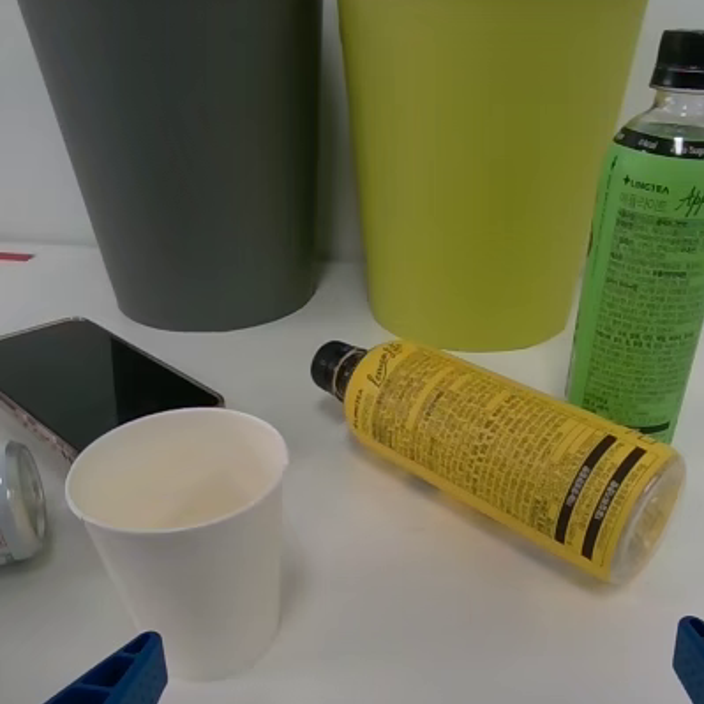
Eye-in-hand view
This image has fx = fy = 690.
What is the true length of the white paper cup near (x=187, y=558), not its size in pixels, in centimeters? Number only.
9.8
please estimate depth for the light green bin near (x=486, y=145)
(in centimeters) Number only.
40.7
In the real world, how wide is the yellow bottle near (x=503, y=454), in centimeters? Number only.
6.3
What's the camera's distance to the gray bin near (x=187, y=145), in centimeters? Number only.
42.7
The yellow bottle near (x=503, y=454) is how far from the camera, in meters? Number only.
0.296
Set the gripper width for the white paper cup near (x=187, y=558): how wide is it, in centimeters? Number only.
6.5
